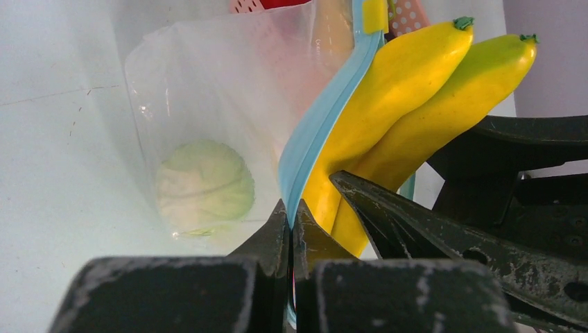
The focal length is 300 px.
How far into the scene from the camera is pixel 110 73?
0.31 m

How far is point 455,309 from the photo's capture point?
0.03 meters

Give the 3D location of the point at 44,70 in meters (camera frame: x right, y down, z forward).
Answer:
(-0.247, -0.095, 0.290)

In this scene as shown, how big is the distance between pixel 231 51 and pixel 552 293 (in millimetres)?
365

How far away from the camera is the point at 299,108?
407 mm

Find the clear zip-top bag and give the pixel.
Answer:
(209,90)

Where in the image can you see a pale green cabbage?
(204, 186)

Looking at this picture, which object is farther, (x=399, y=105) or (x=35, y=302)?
(x=35, y=302)

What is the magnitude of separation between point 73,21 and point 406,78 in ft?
1.11

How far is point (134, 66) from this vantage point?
1.060 ft

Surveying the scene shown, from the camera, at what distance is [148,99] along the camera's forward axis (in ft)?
1.08

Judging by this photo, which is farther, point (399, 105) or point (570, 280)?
point (399, 105)

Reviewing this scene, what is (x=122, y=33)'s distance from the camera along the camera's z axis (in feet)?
1.04

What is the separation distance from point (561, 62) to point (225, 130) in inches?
27.24

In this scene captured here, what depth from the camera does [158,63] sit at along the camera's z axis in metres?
0.33

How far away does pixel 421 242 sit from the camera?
0.472 feet

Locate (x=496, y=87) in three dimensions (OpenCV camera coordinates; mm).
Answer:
(93, -37, 138)

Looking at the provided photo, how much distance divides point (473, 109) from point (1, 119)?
0.39 meters
